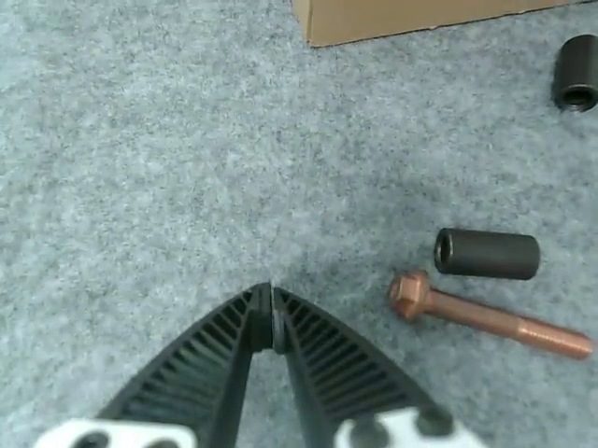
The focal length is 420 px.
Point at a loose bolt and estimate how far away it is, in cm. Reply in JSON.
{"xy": [486, 322], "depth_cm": 15.5}
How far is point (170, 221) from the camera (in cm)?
17.2
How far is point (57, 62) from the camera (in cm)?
20.1
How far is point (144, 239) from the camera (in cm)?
16.9
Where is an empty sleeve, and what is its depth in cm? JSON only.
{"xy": [486, 254], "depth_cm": 15.8}
